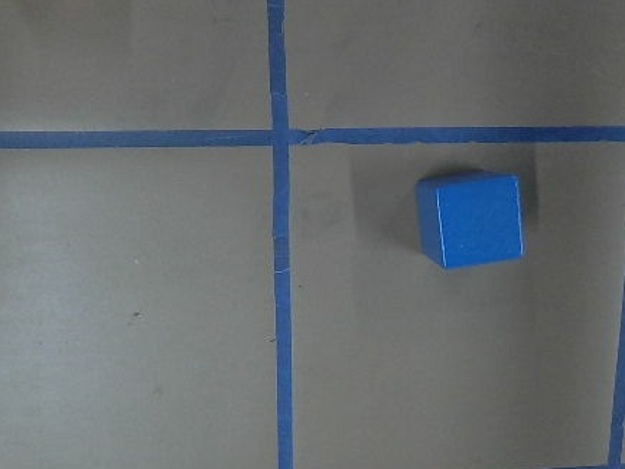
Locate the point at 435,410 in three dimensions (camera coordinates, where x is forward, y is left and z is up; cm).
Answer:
(45.4, -8.4, -12.1)

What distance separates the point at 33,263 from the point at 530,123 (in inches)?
12.73

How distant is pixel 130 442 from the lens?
17.27 inches

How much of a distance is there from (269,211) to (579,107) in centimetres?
20.9

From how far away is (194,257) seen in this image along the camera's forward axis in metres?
0.425

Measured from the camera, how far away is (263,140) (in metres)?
0.418

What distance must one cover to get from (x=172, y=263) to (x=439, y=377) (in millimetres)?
193

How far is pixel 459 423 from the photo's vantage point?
17.98 inches

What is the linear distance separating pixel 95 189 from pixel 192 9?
0.400 ft

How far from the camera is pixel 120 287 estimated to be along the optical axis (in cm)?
42.4

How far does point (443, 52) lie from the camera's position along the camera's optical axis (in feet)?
1.378

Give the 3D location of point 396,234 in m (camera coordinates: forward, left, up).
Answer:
(0.434, -0.054, 0.000)

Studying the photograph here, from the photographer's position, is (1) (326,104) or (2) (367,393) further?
(2) (367,393)

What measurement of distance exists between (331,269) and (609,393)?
8.60 inches

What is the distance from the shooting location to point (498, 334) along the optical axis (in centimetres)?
45.0

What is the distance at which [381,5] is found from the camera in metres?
0.413

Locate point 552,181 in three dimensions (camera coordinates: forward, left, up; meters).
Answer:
(0.438, -0.156, 0.035)

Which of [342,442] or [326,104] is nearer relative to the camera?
[326,104]

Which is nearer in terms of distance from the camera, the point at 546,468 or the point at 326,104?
the point at 326,104

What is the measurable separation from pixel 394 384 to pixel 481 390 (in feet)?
0.200

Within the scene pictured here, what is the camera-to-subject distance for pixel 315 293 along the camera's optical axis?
0.435 meters
